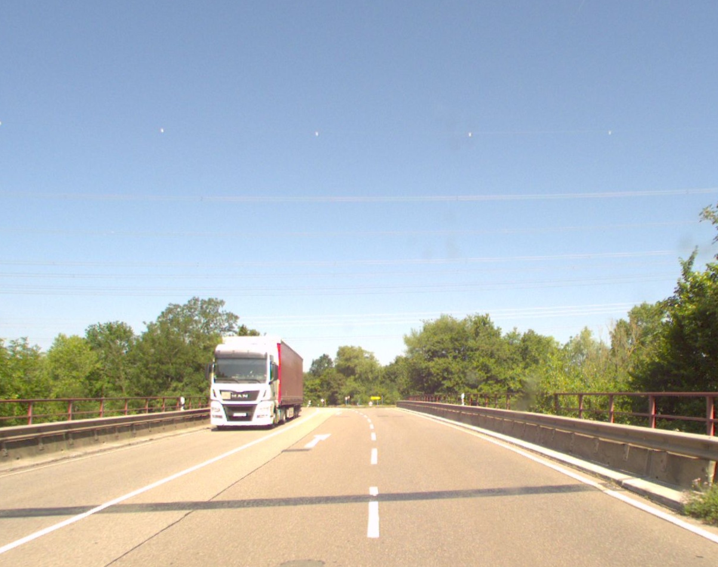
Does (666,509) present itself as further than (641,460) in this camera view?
No

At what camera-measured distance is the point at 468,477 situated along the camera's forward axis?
9281 millimetres

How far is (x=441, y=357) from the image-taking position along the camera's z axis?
6266cm

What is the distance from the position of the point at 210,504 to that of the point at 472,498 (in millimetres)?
3575

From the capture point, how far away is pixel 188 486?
30.4 feet

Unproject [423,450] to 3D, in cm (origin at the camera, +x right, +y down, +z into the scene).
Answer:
(163, 405, 1367)

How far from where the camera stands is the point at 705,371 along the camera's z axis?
42.2 ft

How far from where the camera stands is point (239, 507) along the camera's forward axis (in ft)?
24.3

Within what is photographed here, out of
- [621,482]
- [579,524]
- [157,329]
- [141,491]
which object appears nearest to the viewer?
[579,524]

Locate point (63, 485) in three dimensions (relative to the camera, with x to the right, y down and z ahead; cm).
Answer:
(-490, 336, 974)

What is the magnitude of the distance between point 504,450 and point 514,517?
284 inches

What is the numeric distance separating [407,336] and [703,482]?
6354cm

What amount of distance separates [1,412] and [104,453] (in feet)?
9.28

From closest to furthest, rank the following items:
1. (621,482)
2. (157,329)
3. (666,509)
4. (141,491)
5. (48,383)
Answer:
(666,509)
(621,482)
(141,491)
(48,383)
(157,329)

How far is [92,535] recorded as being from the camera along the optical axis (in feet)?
20.3

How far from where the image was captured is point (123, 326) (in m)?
70.0

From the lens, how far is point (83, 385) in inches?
2247

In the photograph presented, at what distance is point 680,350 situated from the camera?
13263 mm

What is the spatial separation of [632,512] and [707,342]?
303 inches

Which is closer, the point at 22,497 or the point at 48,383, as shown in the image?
the point at 22,497

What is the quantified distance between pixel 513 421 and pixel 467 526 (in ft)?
38.5

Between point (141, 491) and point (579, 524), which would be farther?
point (141, 491)

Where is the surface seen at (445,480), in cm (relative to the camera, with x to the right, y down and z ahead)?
(144, 318, 901)
